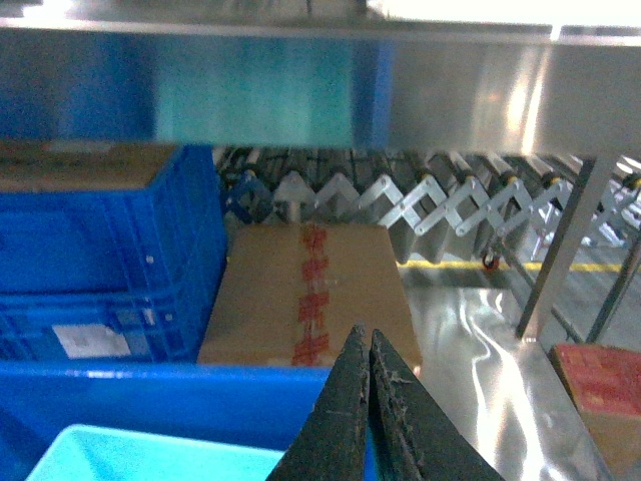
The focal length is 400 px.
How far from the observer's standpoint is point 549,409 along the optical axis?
2.680 ft

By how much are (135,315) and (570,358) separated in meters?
1.003

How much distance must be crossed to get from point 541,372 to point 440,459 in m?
0.982

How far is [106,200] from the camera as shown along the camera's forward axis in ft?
1.659

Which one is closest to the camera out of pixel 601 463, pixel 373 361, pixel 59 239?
pixel 373 361

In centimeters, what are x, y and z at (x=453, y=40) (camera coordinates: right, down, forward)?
(7.8, -12.8, 24.4)

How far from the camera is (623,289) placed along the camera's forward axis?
3.737 feet

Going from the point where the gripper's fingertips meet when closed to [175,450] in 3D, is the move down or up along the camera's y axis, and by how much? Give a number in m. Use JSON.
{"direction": "down", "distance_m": 0.194}

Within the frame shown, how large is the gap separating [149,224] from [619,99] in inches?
20.06

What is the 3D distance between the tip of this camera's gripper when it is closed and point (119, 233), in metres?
0.519

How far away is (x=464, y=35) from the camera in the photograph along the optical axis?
24.2 centimetres

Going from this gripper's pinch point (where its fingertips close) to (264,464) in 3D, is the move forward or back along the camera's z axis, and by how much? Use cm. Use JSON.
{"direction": "forward", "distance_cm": 32.3}

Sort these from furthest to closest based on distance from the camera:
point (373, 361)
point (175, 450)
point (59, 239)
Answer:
point (59, 239), point (175, 450), point (373, 361)

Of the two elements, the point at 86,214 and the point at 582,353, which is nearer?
the point at 86,214

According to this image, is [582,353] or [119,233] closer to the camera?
[119,233]

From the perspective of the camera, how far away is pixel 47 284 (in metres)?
0.567

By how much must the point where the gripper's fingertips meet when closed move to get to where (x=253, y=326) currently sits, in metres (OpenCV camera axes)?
(-0.140, 0.117, 0.628)

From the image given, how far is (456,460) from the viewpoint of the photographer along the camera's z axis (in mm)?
61

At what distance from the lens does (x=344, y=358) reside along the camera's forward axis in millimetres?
85

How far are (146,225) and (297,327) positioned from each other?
12.71 inches

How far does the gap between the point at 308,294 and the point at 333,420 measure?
0.745 m

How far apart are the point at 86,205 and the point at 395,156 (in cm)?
82.5

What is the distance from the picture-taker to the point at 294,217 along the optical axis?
1031 millimetres

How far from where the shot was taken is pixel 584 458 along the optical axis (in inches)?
28.94

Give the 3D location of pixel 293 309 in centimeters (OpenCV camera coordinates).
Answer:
(-6.1, 11.5, 77.1)

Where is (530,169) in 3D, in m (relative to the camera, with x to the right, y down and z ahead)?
(0.569, -0.222, 1.106)
